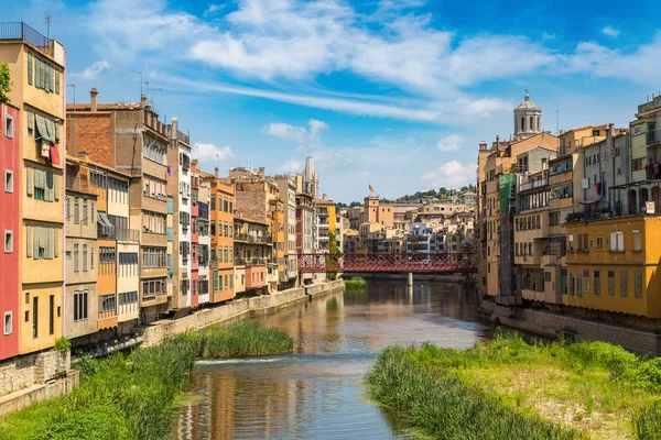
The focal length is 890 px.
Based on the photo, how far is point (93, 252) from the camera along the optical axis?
3828cm

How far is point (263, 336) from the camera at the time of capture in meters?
50.2

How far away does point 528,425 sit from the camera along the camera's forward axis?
2505cm

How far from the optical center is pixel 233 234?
76000mm

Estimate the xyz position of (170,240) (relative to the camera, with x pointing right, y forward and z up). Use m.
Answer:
(-10.03, 55.47, -1.28)

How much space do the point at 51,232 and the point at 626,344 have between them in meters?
27.6

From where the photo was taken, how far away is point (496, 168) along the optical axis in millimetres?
73562

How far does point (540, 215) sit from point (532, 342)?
12537 mm

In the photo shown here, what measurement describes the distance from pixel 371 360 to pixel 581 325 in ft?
40.4

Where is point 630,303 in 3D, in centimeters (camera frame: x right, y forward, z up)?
(1507, 4450, -418)

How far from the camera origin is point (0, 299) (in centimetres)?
2848

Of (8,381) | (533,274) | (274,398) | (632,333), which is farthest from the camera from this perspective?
(533,274)

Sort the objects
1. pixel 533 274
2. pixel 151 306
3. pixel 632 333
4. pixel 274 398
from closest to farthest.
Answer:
pixel 274 398 < pixel 632 333 < pixel 151 306 < pixel 533 274

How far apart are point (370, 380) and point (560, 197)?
1024 inches

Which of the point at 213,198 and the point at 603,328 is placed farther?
the point at 213,198

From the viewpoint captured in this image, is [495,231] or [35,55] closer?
[35,55]

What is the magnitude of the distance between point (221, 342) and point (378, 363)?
11.0 m

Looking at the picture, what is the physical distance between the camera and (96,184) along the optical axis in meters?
40.1

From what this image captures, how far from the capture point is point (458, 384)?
32.7 meters

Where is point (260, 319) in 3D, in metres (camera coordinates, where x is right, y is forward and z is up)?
(-5.82, 73.81, -8.30)

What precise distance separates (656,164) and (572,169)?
928 cm

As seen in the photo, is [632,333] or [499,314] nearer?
[632,333]

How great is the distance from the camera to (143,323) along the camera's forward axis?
49969mm
